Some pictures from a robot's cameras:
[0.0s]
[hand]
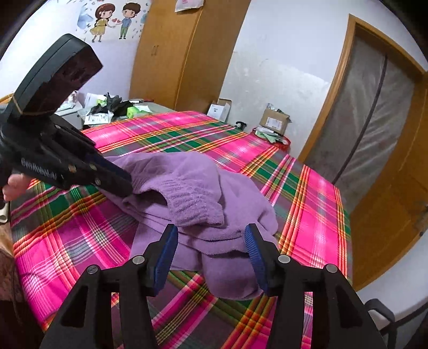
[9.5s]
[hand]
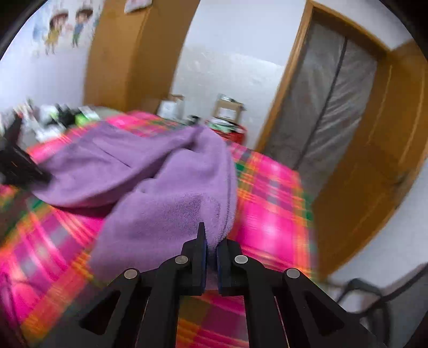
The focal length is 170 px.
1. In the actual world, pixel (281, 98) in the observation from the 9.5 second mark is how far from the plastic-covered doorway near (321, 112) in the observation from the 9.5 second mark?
The distance is about 49.5 cm.
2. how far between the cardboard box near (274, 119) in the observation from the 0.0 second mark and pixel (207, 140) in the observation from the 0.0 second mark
It comes to 93.7 cm.
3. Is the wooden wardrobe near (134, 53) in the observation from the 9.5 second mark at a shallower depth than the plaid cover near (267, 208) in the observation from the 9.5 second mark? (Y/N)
N
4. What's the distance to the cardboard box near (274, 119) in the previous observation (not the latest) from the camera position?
Depth: 117.9 cm.
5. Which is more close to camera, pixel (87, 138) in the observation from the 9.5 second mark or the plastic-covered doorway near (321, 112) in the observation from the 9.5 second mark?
pixel (87, 138) in the observation from the 9.5 second mark
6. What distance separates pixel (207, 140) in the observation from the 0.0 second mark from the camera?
Around 48.6 cm.
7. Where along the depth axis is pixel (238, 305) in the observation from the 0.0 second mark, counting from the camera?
Estimated at 15.7 cm.
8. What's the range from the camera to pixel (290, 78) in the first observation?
Roughly 105.1 cm.
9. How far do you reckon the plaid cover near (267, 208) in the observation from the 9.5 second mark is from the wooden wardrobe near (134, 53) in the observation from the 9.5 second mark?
That's roughly 125.4 cm.
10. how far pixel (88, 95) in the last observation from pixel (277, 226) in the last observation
Somewhere around 187.1 cm.
